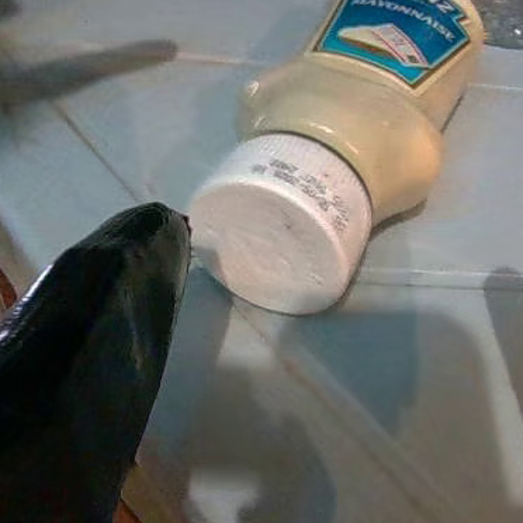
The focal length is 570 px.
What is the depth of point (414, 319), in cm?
14.4
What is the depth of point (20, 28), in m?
0.240
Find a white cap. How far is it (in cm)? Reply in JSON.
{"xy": [283, 214], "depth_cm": 11.5}
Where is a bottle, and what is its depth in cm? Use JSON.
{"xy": [339, 153], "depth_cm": 12.7}
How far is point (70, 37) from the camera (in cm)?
23.9
